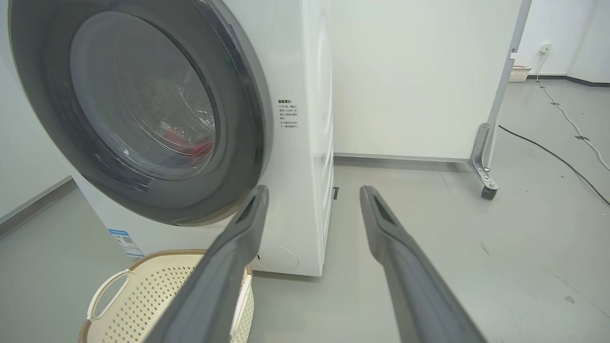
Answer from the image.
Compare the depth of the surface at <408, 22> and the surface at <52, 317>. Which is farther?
The surface at <408, 22>, it's more distant.

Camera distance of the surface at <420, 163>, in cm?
The depth is 101.6 centimeters.

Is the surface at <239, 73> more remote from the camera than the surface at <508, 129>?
no

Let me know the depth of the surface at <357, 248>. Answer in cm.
The surface at <357, 248> sits about 64.9 centimeters away.

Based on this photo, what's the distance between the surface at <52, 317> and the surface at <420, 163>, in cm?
About 128.8 centimeters, straight-line.

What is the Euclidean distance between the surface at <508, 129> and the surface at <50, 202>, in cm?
Around 227.8 centimeters.

